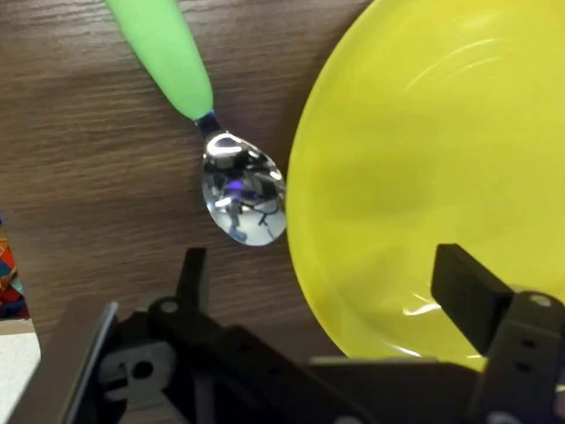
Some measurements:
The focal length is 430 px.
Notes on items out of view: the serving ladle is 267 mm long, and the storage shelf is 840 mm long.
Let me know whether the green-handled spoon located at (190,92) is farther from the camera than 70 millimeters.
yes

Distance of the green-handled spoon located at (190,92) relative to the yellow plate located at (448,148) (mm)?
101

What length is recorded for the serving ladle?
267 mm

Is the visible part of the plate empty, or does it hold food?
The visible part of the plate is empty.

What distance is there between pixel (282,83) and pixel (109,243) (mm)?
91

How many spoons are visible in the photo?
There is one spoon visible in the photo.

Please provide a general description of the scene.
A yellow plate and a spoon with a green handle lie next to each other on a dark wood-grain surface. Black gripper parts extend into view along the bottom, and part of a multicoloured item appears at the left edge.

